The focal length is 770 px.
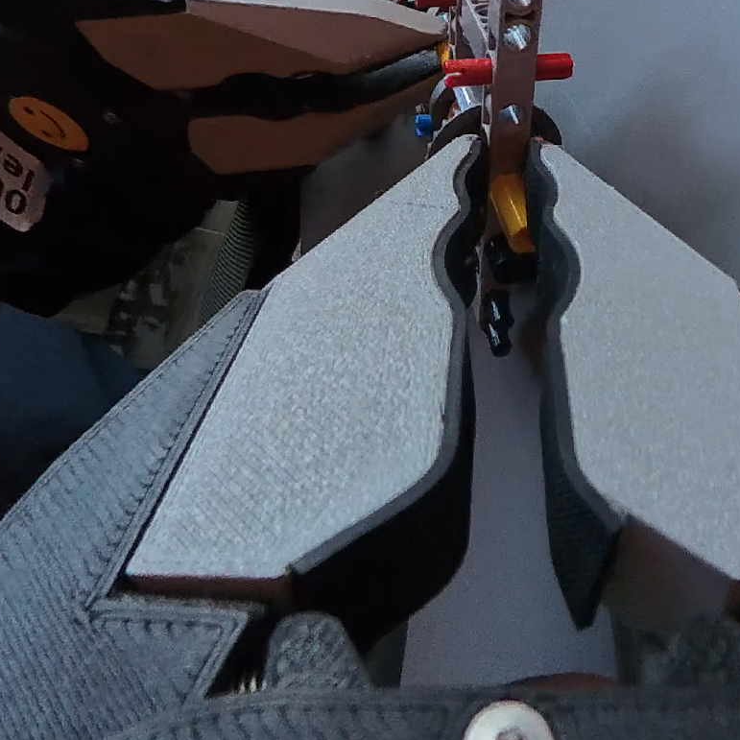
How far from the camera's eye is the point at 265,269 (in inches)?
19.34

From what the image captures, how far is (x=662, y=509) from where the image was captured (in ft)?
0.23

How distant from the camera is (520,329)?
186mm

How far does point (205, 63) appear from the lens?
205mm

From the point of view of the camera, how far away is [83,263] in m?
0.47

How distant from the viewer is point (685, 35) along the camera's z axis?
14.1cm

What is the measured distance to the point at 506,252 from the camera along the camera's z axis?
15.2 cm

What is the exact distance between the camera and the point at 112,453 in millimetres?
83
